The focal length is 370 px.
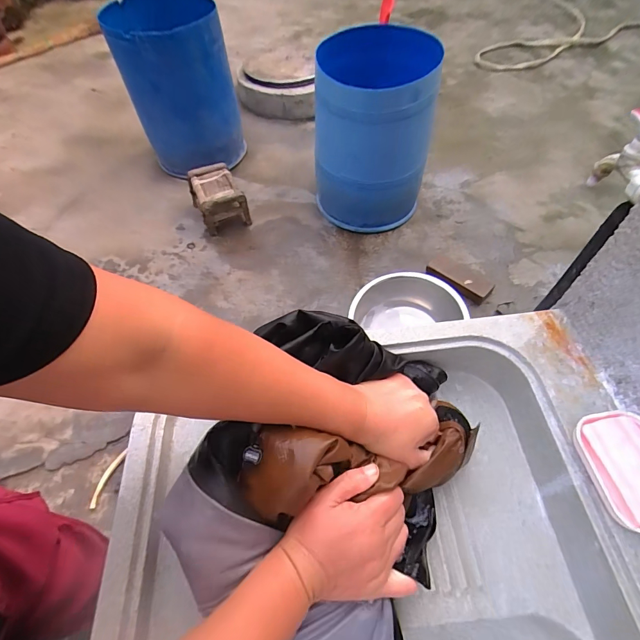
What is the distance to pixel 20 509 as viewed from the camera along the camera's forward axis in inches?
20.66

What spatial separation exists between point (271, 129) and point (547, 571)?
2695 mm

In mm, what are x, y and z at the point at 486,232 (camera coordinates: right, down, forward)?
(850, -444, 1870)

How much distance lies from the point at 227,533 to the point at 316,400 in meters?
0.143

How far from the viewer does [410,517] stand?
0.424m

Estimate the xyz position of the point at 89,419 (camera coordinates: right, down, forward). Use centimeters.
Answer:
(-87.8, 38.1, 139.8)

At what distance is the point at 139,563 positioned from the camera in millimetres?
369

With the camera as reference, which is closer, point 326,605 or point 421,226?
point 326,605

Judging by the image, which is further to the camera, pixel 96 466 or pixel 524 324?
pixel 96 466

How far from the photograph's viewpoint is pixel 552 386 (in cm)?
43.5

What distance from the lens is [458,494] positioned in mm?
443

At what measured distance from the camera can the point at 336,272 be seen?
178.5 centimetres

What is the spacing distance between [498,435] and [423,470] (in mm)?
152

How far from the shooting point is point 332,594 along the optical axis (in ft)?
1.120

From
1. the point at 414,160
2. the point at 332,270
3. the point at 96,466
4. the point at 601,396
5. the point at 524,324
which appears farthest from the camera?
the point at 332,270

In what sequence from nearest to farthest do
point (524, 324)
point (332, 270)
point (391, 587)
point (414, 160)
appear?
point (391, 587) → point (524, 324) → point (414, 160) → point (332, 270)

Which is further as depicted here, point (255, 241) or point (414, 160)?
point (255, 241)

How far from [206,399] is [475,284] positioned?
1.517 m

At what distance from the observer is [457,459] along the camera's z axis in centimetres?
41.2

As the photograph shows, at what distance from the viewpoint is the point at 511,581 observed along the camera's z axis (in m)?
0.400

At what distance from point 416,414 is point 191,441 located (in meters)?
0.281

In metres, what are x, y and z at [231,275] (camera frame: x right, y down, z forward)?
(-0.434, -0.218, 1.786)

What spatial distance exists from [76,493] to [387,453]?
1.303m
